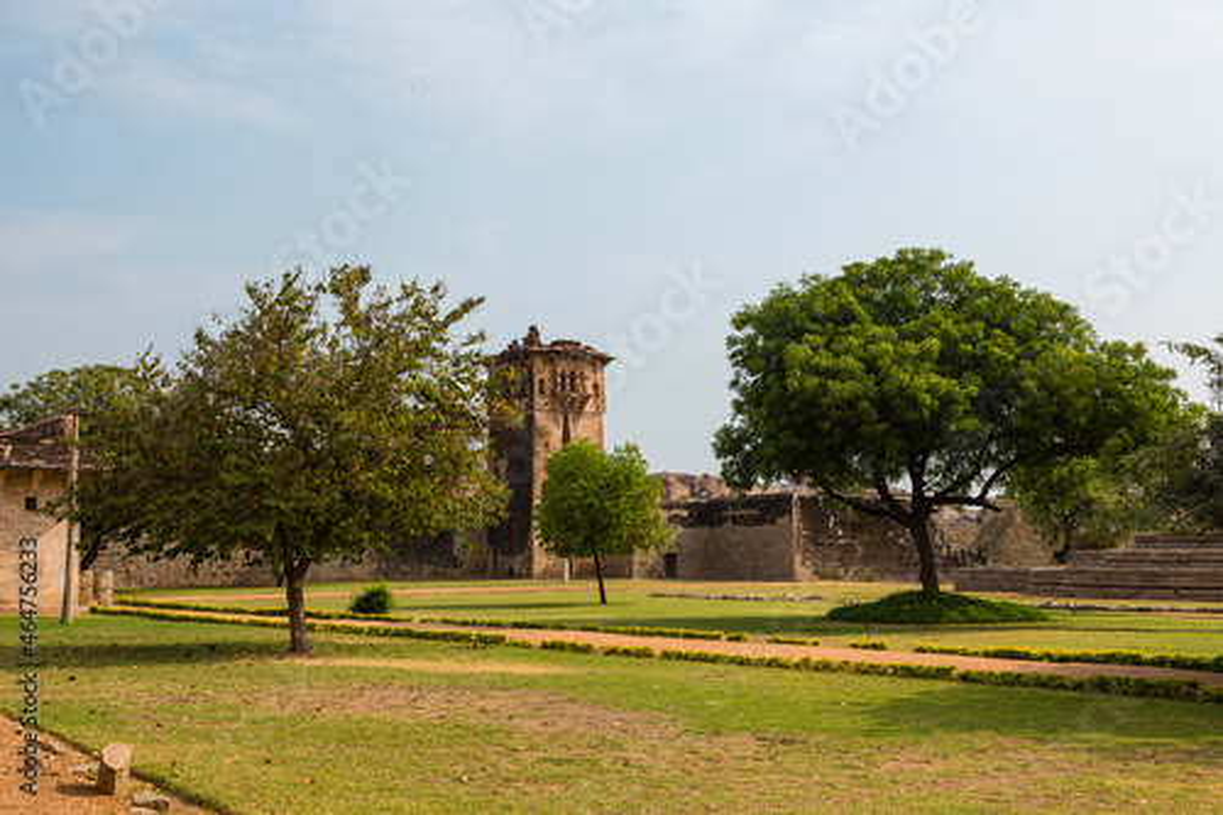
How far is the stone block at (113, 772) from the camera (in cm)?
737.1
